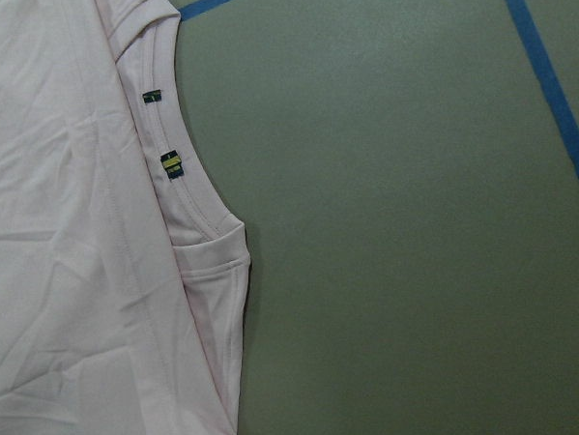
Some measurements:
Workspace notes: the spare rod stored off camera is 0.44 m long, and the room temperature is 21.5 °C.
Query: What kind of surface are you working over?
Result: It is a flat, plain grey-green surface with strips of blue tape on it.
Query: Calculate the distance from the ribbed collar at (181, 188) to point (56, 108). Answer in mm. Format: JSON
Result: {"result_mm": 114}
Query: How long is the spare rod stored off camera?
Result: The spare rod is 0.44 m long.
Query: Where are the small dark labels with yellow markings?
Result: Inside the shirt's neckline
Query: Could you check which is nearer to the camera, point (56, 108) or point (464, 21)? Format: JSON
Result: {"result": "point (464, 21)"}
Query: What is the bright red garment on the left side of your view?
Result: The garment on the left isn't bright red; it is a pale pink shirt.
